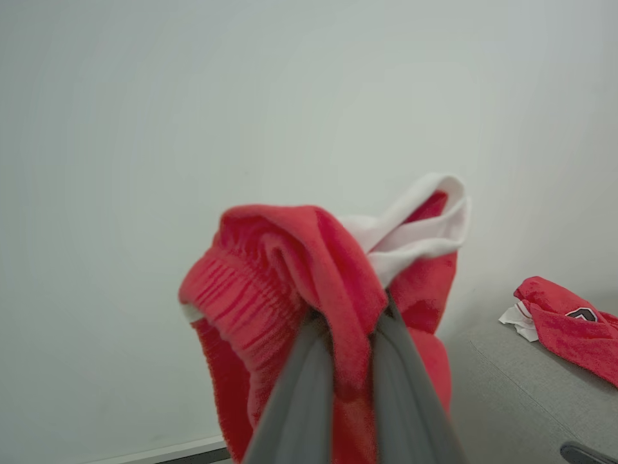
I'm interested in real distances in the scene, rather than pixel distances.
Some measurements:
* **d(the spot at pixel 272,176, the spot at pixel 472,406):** 540 millimeters
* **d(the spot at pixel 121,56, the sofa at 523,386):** 762 millimeters
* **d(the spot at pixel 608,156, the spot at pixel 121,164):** 1068 millimeters
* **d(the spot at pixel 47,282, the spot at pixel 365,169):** 530 millimeters
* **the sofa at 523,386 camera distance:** 461 millimeters
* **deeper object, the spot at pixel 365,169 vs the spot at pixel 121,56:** the spot at pixel 365,169
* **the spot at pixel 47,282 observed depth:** 489 millimeters
